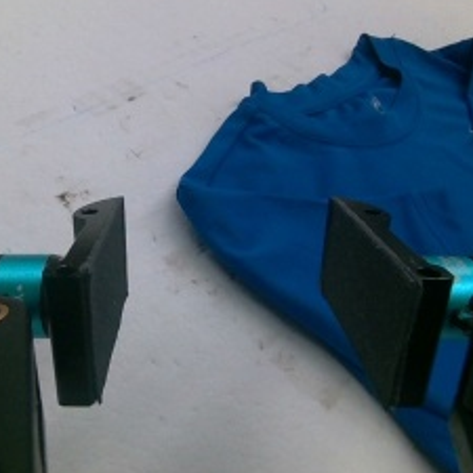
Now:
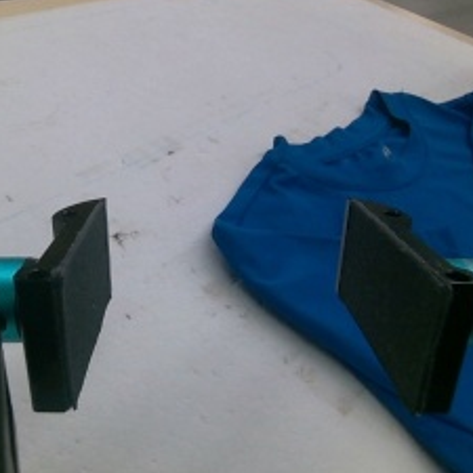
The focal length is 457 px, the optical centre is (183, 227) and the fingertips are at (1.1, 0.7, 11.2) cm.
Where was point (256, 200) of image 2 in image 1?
[230, 155]
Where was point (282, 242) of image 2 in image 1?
[259, 205]
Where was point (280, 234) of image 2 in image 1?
[257, 195]
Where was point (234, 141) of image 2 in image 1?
[206, 87]
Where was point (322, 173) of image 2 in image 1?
[305, 125]
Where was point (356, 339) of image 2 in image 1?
[337, 328]
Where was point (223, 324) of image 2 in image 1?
[189, 303]
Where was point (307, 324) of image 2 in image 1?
[287, 303]
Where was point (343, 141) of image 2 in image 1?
[328, 91]
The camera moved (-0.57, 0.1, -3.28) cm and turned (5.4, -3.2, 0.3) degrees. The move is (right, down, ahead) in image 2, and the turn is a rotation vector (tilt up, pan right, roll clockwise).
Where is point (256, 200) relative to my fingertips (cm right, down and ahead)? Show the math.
In image 1: (230, 155)
Lens distortion: small
With the camera's turn undone = (230, 155) rotated by (-5.4, 3.2, -0.3) degrees = (255, 198)
Parallax in y = 198 - 200 = -2 px, too small to triangulate
Depth by eye ~ 24.2 cm
Right of the camera = (x - centre x) * depth / focal length = (256 - 183) * 24.2 / 457 = 3.9 cm
Down from the camera = (y - centre y) * depth / focal length = (200 - 227) * 24.2 / 457 = -1.4 cm
From the fingertips = (right, down, depth) - fingertips = (3.9, -1.4, 24.2) - (1.1, 0.7, 11.2) = (2.8, -2.1, 13.0) cm
If I closed now, would that point be between the fingertips? no
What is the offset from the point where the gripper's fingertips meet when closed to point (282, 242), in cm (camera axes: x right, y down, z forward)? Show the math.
In image 1: (259, 205)
Lens distortion: small
With the camera's turn undone = (259, 205) rotated by (-5.4, 3.2, -0.3) degrees = (286, 248)
Parallax in y = 248 - 242 = 6 px, too small to triangulate
Depth by eye ~ 21.9 cm
Right of the camera = (x - centre x) * depth / focal length = (282 - 183) * 21.9 / 457 = 4.7 cm
Down from the camera = (y - centre y) * depth / focal length = (242 - 227) * 21.9 / 457 = 0.7 cm
From the fingertips = (right, down, depth) - fingertips = (4.7, 0.7, 21.9) - (1.1, 0.7, 11.2) = (3.6, 0.0, 10.7) cm
If I closed now, would that point be between the fingertips? no
